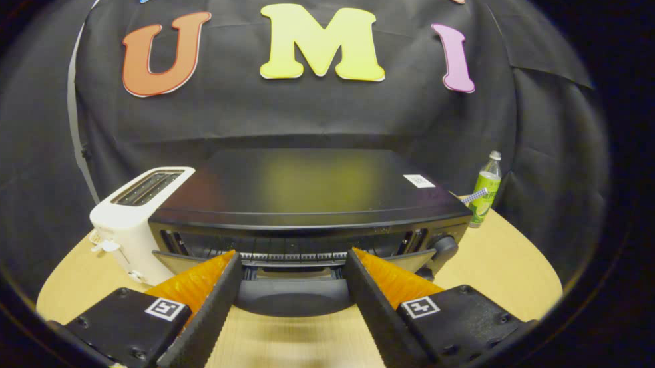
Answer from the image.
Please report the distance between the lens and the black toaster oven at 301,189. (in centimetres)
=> 22
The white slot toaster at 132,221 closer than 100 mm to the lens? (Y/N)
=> N
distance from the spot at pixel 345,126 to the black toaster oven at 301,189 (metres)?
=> 0.38
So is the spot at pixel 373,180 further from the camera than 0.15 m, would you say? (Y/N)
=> Y
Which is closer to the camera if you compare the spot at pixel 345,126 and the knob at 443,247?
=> knob at 443,247
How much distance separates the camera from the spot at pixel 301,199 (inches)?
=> 8
